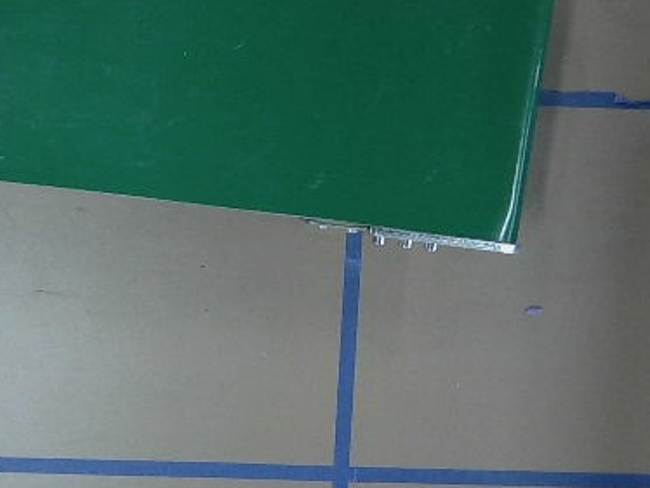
Operator: At what distance from the camera does the spot at [598, 249] appear in mm? Roughly is fine.
Robot: 517 mm from the camera.
Operator: How far do you reckon the spot at [584, 374] is from the spot at [558, 54] in mm? Roughly is fine.
Robot: 200 mm
Operator: Depth estimate for the spot at [172, 386], please. (Unit: mm) Roughly is fine.
Robot: That's 496 mm.
Operator: For this image, determine the depth of the spot at [303, 155]. (Unit: mm) Roughly is fine.
Robot: I'd estimate 419 mm.
Operator: Is the camera more than 1000 mm away from the spot at [393, 372]?
Robot: No.
Operator: What is the direct line distance between the spot at [598, 249] and the spot at [16, 363] in mm? Roughly is fine.
Robot: Roughly 368 mm.
Operator: How far back from the lens is the spot at [16, 363] in mm? Roughly is fine.
Robot: Its depth is about 483 mm.
Operator: Let me know the depth of the spot at [584, 374]. (Unit: mm) Roughly is fine.
Robot: I'd estimate 525 mm.
